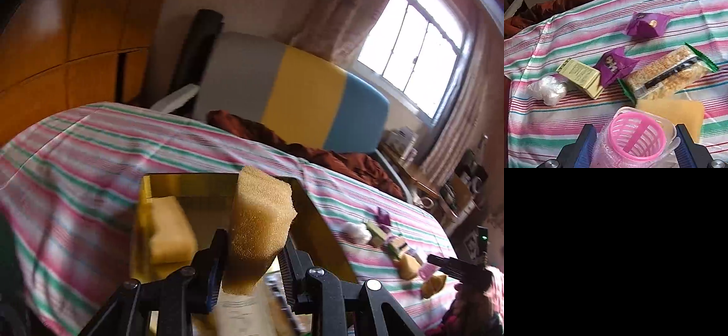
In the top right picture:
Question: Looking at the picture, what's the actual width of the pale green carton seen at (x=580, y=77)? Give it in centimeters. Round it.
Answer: 3 cm

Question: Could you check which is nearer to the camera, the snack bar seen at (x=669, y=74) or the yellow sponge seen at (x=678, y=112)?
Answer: the yellow sponge

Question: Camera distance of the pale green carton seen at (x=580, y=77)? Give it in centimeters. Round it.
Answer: 24 cm

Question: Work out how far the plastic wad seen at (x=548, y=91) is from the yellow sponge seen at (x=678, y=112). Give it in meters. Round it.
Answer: 0.18 m

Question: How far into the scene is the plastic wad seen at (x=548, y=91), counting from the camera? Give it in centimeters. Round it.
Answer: 25 cm

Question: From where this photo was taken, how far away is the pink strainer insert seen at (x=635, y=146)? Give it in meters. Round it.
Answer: 0.12 m

